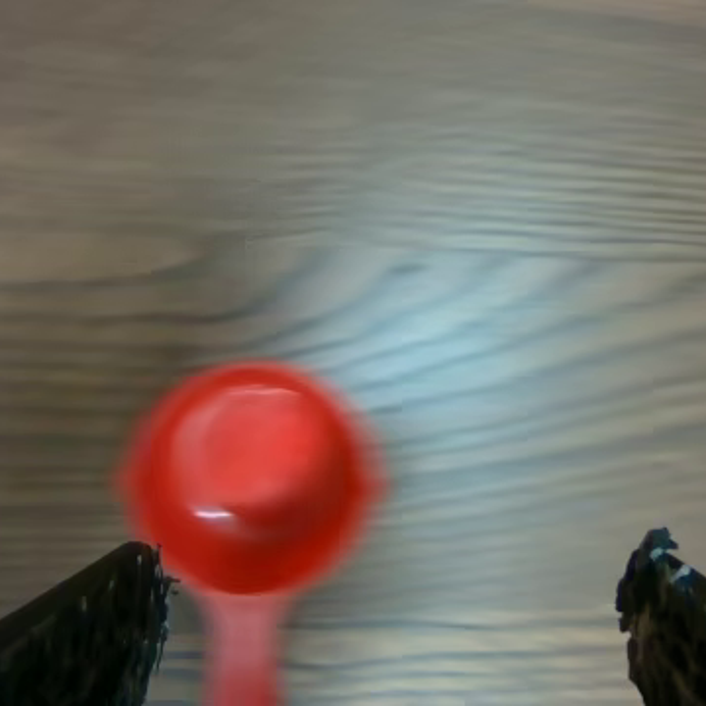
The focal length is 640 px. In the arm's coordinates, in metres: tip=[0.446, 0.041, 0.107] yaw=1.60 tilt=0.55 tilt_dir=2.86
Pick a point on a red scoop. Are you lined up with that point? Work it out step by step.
Red scoop: at (252, 469)
Going straight down, the gripper lands at: (346, 494)
Gap right in the image ≈ -0.026 m
Gap up in the image ≈ 0.005 m
Image right, in the arm's axes = (cos(yaw), sin(yaw)) = (cos(1.60), sin(1.60)) = (-0.029, 1.000)
Image up, in the arm's axes = (-sin(yaw), cos(yaw)) = (-1.000, -0.029)
Move = gap right × image right + gap up × image up = -0.026 × (-0.029, 1.000) + 0.005 × (-1.000, -0.029) = (-0.004, -0.026) m
New position = tip + move = (0.446, 0.041) + (-0.004, -0.026) = (0.442, 0.015) m
Distance to move = √((-0.004)² + (-0.026)²) = 0.026 m
Lined up (within 0.02 m)? 0.026 ≥ 0.02, so no
